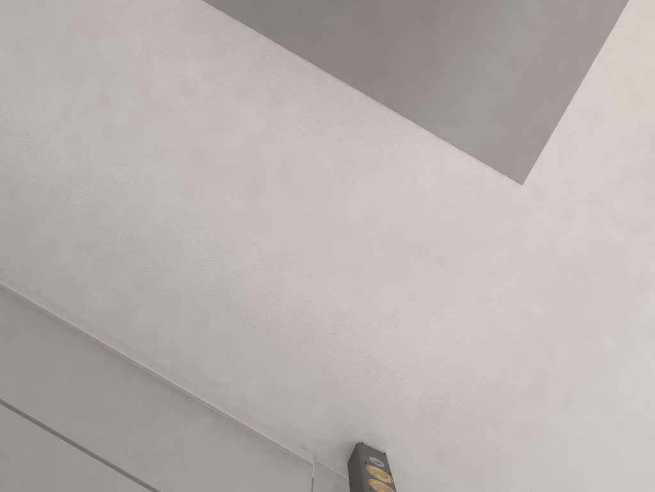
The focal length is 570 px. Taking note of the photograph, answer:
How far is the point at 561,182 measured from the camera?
2.64 meters

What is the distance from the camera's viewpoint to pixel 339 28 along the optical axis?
2.63m

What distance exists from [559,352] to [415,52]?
154cm

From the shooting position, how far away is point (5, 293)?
8.05 ft

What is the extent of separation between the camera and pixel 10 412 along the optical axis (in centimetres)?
164

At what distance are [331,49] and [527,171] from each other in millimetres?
1071

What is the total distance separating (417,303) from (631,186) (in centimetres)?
113

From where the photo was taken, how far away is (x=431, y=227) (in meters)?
2.64

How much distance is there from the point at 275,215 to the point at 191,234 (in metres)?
0.40

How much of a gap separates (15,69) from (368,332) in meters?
2.05

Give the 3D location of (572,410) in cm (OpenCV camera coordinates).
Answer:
(114, 76, 264)

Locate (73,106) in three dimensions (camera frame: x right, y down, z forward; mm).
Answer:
(-1181, -648, 2641)

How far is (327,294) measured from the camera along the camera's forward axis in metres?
2.64

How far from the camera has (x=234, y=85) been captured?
2.64 meters

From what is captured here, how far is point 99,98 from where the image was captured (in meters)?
2.64

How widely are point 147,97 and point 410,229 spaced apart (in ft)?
4.49

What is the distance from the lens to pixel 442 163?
2641mm

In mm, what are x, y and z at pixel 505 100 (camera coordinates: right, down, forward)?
(828, -676, 2636)
